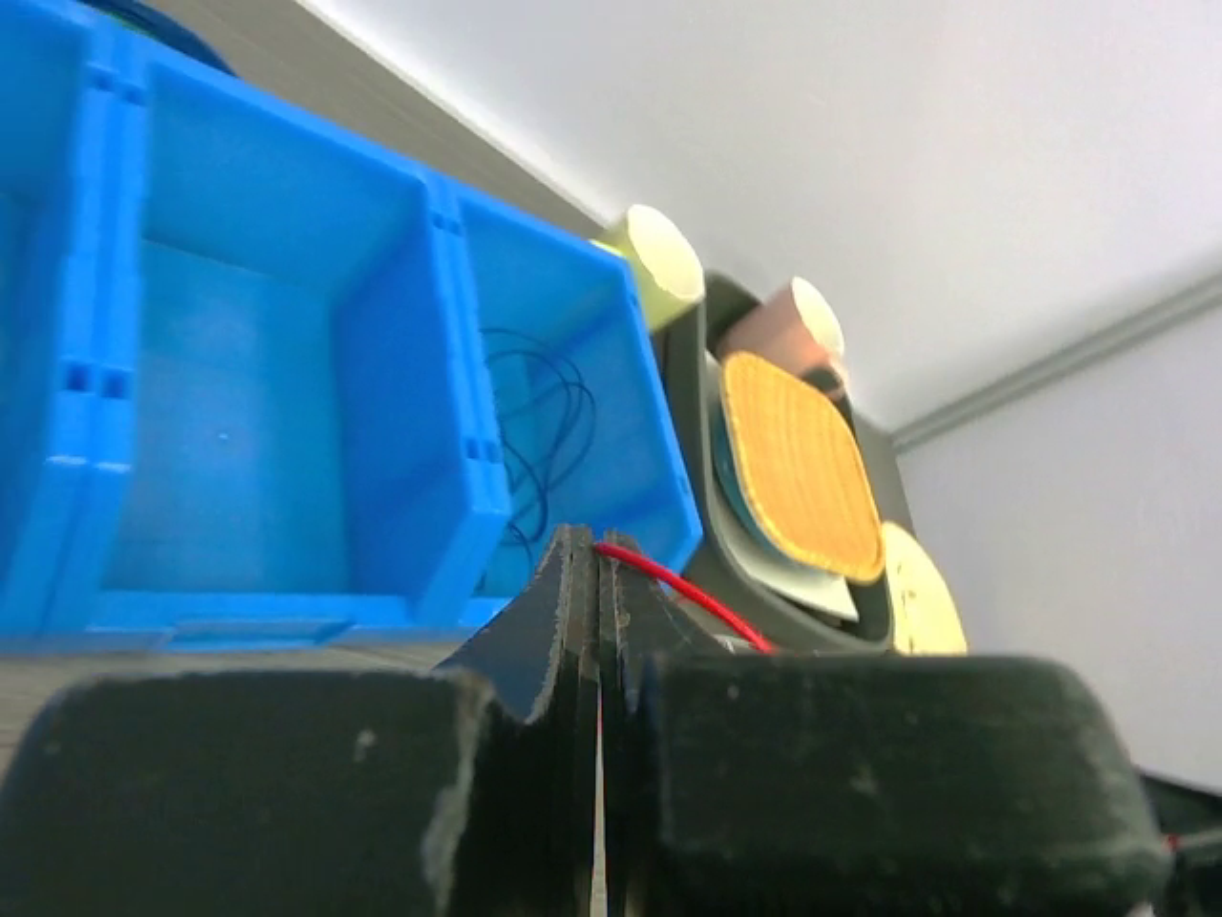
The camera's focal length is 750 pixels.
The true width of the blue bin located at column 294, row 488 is 16.0 centimeters.
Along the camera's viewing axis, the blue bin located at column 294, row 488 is 39.1 centimeters out.
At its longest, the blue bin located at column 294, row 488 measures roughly 24.5 centimeters.
